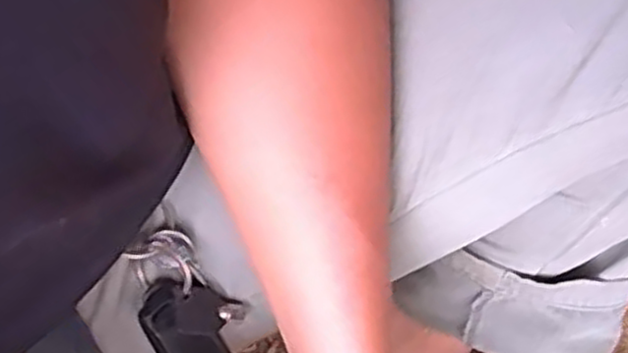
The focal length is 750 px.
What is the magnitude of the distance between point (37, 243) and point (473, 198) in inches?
6.84

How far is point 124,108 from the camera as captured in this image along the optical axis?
25.2cm

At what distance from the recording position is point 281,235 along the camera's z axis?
0.318m

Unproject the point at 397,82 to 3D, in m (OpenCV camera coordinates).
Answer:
(0.037, -0.040, 0.322)

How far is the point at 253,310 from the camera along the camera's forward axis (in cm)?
38.6

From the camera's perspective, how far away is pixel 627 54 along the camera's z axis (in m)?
0.277

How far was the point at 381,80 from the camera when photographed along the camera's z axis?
0.317m

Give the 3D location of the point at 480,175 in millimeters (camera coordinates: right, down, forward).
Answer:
(74, -1, 324)

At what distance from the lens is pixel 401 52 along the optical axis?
32.0cm

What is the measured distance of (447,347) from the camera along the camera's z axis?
1.591 ft

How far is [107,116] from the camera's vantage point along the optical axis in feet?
0.809

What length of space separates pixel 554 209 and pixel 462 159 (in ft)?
0.256

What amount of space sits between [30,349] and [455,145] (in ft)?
0.643

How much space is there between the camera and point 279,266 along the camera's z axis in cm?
32.4

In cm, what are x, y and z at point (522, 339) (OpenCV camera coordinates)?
(12.5, 9.8, 43.0)
